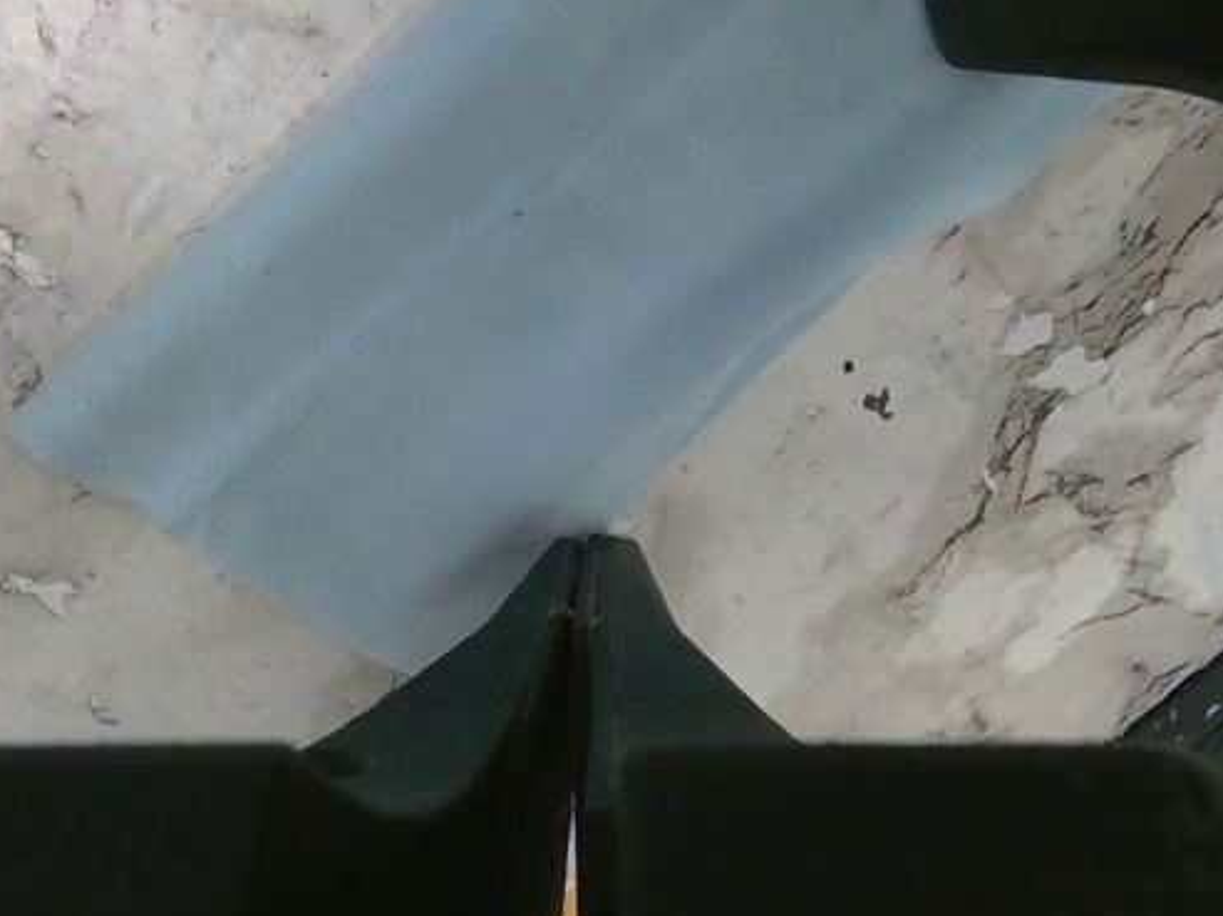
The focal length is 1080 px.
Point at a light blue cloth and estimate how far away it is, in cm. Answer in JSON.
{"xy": [668, 127], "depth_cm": 13.1}
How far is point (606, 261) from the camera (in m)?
0.135
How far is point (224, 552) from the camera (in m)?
0.138
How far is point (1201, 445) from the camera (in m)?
0.176
